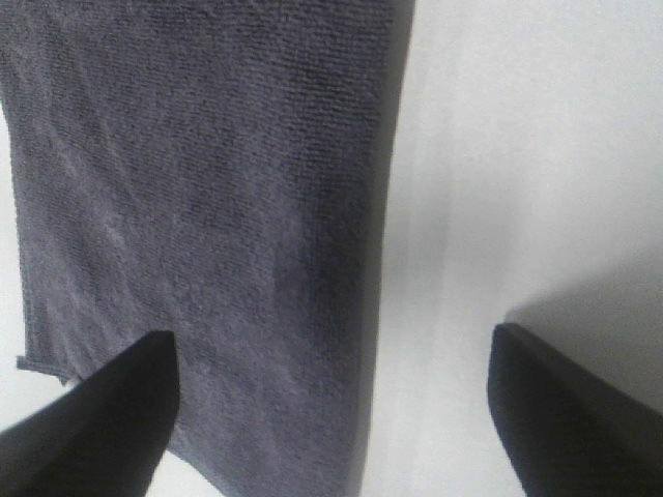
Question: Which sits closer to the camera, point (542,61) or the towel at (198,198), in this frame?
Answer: Point (542,61)

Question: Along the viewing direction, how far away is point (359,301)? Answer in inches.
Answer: 5.3 inches

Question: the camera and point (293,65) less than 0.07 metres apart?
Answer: No

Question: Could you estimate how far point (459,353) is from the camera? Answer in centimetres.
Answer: 12.0 centimetres

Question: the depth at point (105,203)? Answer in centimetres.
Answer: 17.9 centimetres

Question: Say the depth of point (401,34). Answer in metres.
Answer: 0.109 metres

